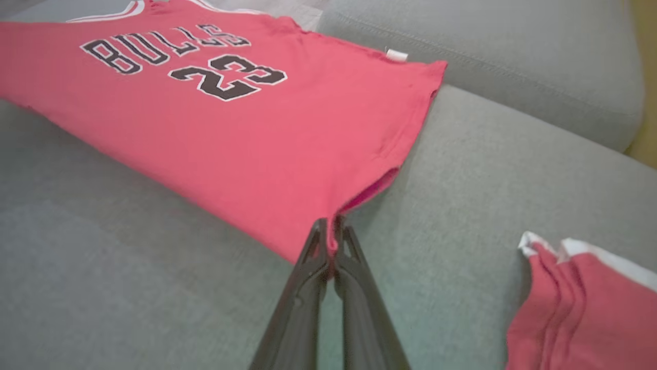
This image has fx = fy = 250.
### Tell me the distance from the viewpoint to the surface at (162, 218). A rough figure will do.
7 inches

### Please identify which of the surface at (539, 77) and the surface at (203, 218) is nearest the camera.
The surface at (203, 218)

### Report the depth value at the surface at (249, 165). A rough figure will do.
7 inches

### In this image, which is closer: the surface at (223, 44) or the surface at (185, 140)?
The surface at (185, 140)

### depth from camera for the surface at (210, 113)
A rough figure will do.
8 inches

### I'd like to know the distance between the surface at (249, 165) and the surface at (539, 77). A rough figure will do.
17 inches

